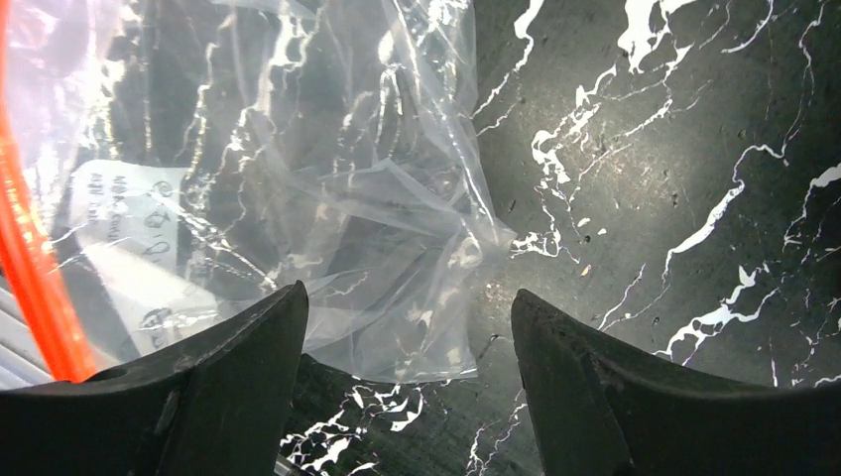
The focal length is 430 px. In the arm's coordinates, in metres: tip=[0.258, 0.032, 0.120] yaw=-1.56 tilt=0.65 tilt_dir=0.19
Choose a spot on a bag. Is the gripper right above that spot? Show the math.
Bag: at (243, 129)
Going straight down, the gripper lands at: (436, 232)
Gap right in the image ≈ -0.116 m
Gap up in the image ≈ 0.059 m
Image right, in the arm's axes = (cos(yaw), sin(yaw)) = (cos(-1.56), sin(-1.56)) = (0.011, -1.000)
Image up, in the arm's axes = (-sin(yaw), cos(yaw)) = (1.000, 0.011)
Move = gap right × image right + gap up × image up = -0.116 × (0.011, -1.000) + 0.059 × (1.000, 0.011) = (0.058, 0.117) m
Goal = tip + move = (0.258, 0.032) + (0.058, 0.117) = (0.316, 0.149) m
Length of the move = √(0.058² + 0.117²) = 0.131 m
Lined up (within 0.02 m)? 0.131 ≥ 0.02, so no
